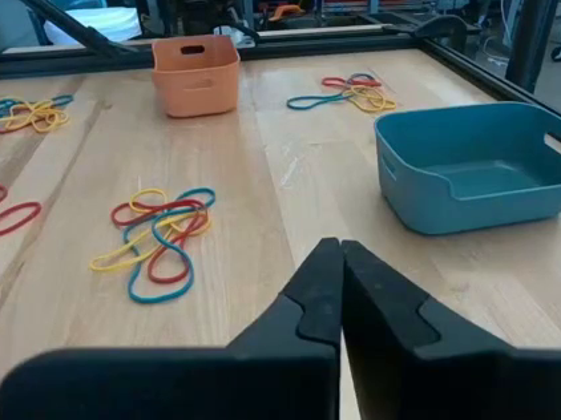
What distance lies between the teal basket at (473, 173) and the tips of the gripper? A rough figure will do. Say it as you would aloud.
three hundred fourteen millimetres
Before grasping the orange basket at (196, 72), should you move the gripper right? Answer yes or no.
no
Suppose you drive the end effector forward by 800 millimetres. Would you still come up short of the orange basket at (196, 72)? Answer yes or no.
no
